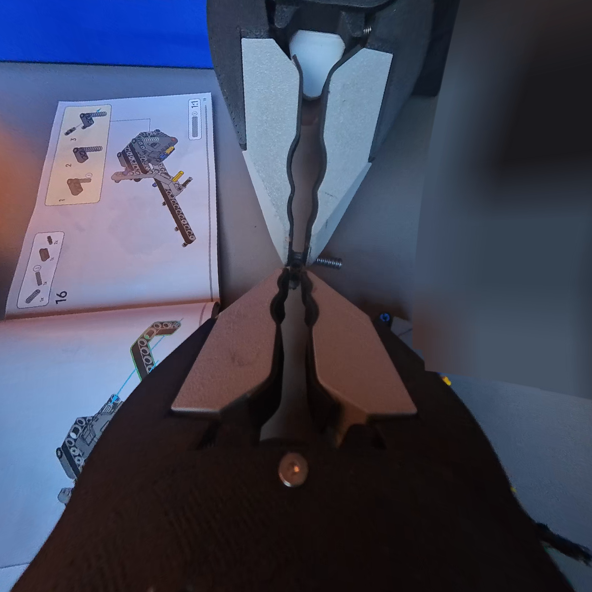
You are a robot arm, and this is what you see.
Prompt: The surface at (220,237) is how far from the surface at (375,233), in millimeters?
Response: 115 mm.

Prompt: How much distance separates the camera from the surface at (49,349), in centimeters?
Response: 12.5 cm.

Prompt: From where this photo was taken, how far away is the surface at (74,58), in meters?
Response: 0.221 m.

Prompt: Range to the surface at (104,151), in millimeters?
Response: 197 mm.

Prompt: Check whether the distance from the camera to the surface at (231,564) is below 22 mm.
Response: No.

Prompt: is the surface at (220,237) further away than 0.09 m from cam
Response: Yes.

